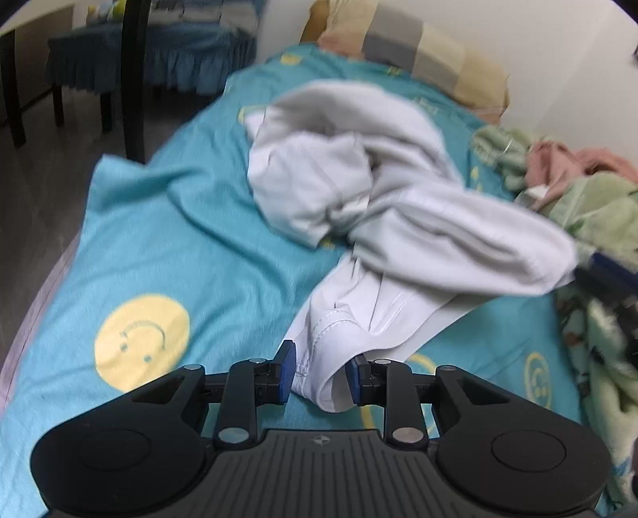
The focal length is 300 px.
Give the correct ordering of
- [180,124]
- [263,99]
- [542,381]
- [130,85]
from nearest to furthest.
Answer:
[542,381], [263,99], [130,85], [180,124]

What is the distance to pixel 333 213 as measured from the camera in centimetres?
24.0

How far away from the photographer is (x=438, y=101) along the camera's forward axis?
2.268 feet

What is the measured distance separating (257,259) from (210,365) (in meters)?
0.094

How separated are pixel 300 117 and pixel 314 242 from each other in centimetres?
12.6

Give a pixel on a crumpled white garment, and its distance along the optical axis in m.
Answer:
(359, 191), 0.233 m

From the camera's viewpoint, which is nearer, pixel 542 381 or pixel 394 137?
pixel 394 137

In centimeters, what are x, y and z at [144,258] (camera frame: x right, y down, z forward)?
(-15.2, -1.5, 21.9)

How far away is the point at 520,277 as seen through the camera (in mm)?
163

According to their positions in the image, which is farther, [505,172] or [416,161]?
[505,172]

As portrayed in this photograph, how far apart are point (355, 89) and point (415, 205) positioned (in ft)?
0.422

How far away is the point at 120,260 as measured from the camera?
21.3 cm

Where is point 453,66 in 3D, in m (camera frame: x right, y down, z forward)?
(0.421, -0.680, 0.715)

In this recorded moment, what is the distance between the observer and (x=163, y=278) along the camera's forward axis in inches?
8.44

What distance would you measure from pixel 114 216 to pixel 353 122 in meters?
0.241

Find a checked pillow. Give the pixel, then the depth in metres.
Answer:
(422, 52), 0.691 metres

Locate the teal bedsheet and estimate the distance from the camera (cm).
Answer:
(180,259), 22.8 cm

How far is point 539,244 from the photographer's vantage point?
0.160 m

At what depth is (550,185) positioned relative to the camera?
1.441 ft

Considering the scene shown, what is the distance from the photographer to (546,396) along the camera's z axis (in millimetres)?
282
